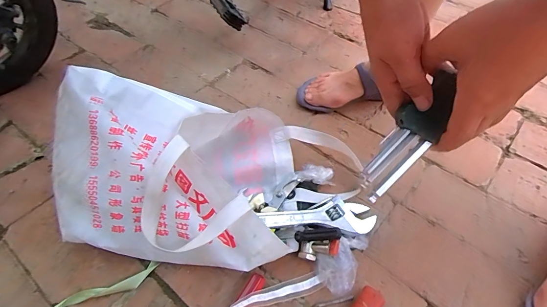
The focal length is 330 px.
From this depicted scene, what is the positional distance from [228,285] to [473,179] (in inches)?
18.60

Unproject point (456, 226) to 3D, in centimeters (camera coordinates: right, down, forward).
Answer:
(30.3, 12.1, 55.3)

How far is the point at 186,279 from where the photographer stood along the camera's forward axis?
19.61 inches

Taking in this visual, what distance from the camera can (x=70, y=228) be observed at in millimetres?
480

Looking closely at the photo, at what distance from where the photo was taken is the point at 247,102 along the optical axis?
74.4 cm

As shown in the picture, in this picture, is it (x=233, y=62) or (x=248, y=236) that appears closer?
(x=248, y=236)

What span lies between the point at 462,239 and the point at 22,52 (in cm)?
95.0

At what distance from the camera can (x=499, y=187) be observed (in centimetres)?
60.4

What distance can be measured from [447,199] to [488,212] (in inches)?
2.65

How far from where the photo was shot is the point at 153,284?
497 millimetres

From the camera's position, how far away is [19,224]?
1.874 feet

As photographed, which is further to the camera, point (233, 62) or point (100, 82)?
point (233, 62)

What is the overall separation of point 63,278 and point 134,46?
63.3 cm

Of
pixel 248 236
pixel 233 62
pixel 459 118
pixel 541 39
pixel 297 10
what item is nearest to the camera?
pixel 541 39

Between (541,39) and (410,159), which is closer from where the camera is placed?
(541,39)

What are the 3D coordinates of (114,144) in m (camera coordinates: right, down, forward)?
(-0.215, -0.012, 0.452)

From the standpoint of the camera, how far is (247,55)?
2.793 ft

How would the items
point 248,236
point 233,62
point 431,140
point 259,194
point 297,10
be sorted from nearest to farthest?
point 431,140 → point 248,236 → point 259,194 → point 233,62 → point 297,10

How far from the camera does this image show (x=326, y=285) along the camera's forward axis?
487 mm

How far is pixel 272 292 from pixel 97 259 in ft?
0.919

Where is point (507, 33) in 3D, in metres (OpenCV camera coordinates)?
(0.162, -0.083, 0.232)

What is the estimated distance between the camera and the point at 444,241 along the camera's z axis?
0.535 metres

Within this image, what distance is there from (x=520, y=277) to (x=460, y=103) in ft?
1.279
